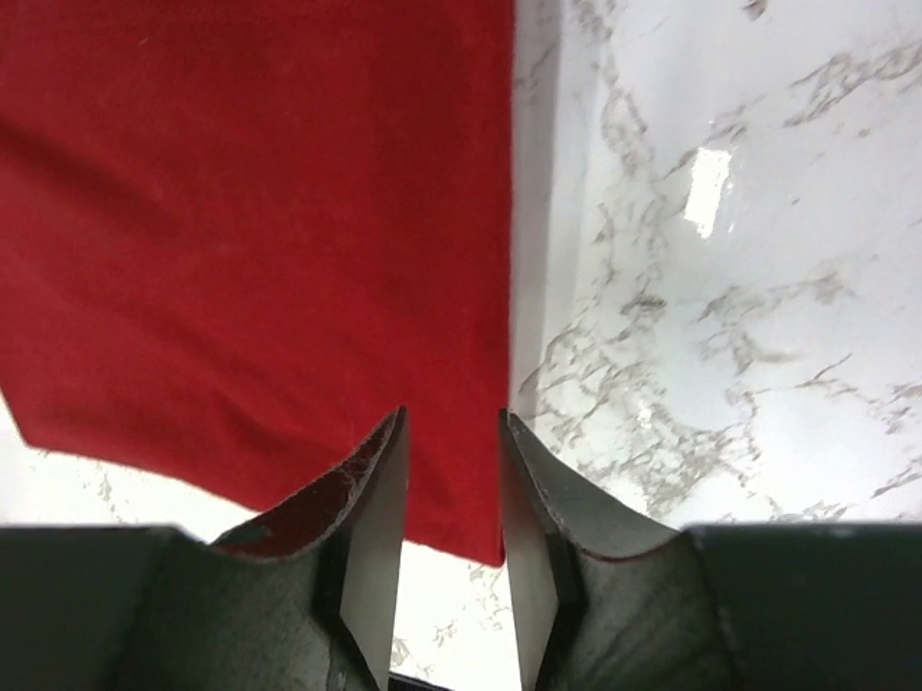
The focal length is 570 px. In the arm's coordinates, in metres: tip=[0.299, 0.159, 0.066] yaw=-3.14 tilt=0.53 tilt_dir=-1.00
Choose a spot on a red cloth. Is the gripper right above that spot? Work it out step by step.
Red cloth: at (257, 193)
Where the gripper would land: (490, 359)
Gap right in the picture: about -0.075 m
Gap up in the picture: about 0.052 m
Picture right, in the arm's axes = (cos(yaw), sin(yaw)) = (cos(-3.14), sin(-3.14)) = (-1.000, -0.002)
Picture up, in the arm's axes = (-sin(yaw), cos(yaw)) = (0.002, -1.000)
Move = gap right * picture right + gap up * picture up = -0.075 * (-1.000, -0.002) + 0.052 * (0.002, -1.000) = (0.075, -0.052) m
Target = tip + move = (0.299, 0.159) + (0.075, -0.052) = (0.374, 0.107) m
Distance to move = sqrt(0.075^2 + (-0.052)^2) = 0.091 m
Lined up (within 0.02 m)? 0.091 >= 0.02, so no
